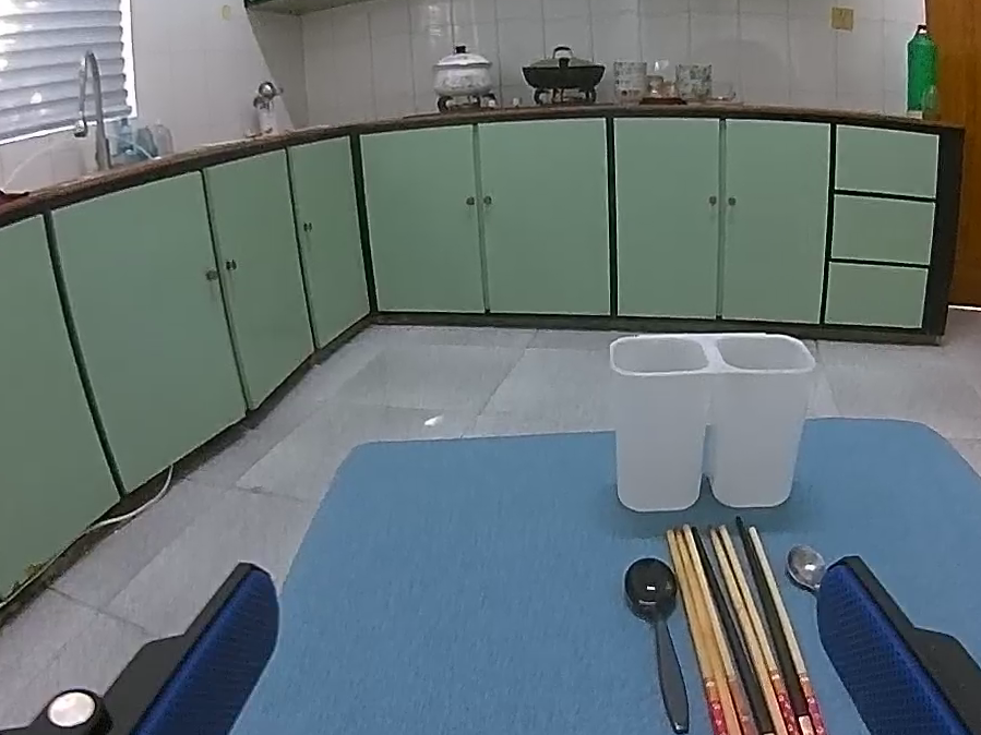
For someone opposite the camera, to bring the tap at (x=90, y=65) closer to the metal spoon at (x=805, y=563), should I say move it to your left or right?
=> left
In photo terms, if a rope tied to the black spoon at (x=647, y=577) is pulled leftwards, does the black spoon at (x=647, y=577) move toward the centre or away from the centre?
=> toward the centre
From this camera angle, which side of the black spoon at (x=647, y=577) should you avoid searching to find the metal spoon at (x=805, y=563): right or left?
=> left
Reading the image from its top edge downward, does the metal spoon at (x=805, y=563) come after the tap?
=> yes
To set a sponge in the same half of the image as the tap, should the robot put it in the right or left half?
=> left
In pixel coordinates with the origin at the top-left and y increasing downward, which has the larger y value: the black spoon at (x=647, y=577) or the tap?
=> the black spoon
